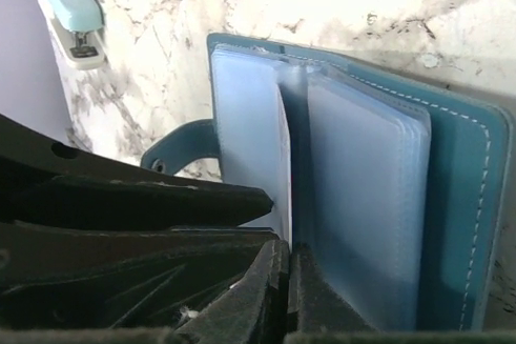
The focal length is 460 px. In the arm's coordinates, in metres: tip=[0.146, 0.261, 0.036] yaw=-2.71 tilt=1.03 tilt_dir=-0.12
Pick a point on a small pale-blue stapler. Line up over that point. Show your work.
Small pale-blue stapler: pixel (71, 12)
Going straight down, the gripper lands at: (353, 230)
Offset right in the picture ≈ -0.290 m
Offset up in the picture ≈ 0.070 m
Picture right, in the arm's axes = (cos(yaw), sin(yaw)) = (cos(-2.71), sin(-2.71)) = (-0.908, -0.418)
Picture up, in the arm's axes = (-sin(yaw), cos(yaw)) = (0.418, -0.908)
Move = offset right × picture right + offset up × picture up = -0.290 × (-0.908, -0.418) + 0.070 × (0.418, -0.908) = (0.293, 0.058) m
Target = tip + move = (0.146, 0.261) + (0.293, 0.058) = (0.439, 0.319) m
Length of the move = √(0.293² + 0.058²) = 0.299 m
Lined up already (within 0.02 m)? 0.299 ≥ 0.02, so no
